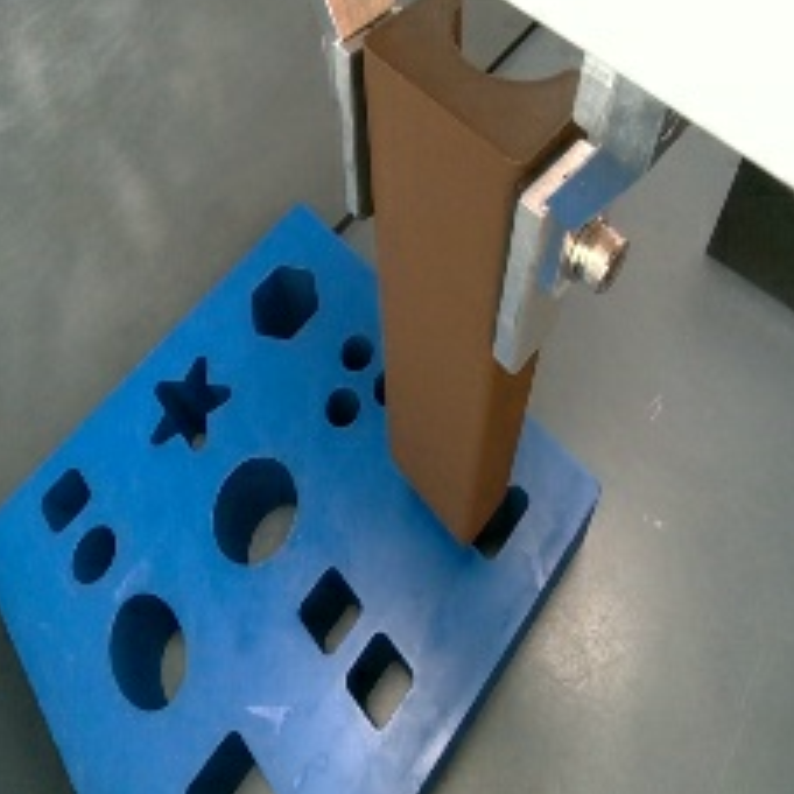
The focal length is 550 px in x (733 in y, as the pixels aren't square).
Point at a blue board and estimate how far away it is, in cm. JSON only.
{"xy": [341, 666], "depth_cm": 23.9}
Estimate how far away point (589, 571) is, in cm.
29.3
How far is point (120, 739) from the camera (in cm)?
23.5
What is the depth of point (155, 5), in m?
0.340
